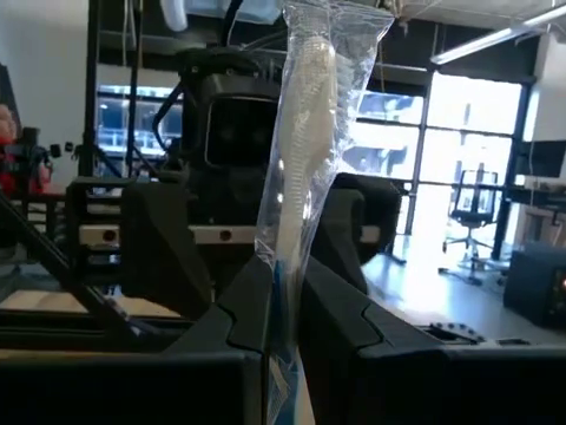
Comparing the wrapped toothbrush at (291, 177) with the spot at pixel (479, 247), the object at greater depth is the spot at pixel (479, 247).
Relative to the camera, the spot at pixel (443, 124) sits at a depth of 4.6 metres.
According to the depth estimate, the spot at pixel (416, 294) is 3.2 metres from the camera.
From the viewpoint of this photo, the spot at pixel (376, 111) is 4.5 metres away.
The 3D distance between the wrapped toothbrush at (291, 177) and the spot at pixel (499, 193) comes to 4.7 metres.
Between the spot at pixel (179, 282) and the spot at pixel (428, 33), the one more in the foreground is the spot at pixel (179, 282).
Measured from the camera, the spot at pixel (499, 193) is 4.3 metres away.
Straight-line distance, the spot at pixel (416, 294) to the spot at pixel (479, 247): 1.4 metres.
